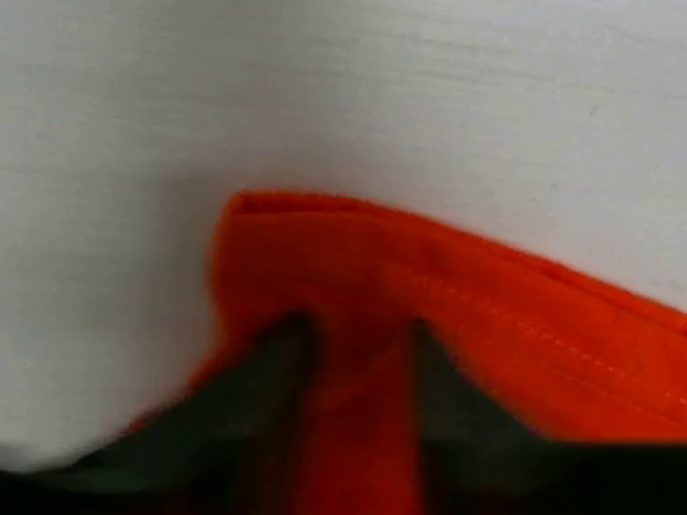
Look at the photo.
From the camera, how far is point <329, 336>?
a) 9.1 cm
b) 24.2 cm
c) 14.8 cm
c) 14.8 cm

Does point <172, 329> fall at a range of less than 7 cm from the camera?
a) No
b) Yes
a) No

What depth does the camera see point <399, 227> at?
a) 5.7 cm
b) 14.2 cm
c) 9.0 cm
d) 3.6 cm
b) 14.2 cm

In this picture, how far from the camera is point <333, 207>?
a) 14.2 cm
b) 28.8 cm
a) 14.2 cm

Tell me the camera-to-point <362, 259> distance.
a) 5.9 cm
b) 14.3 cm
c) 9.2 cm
b) 14.3 cm

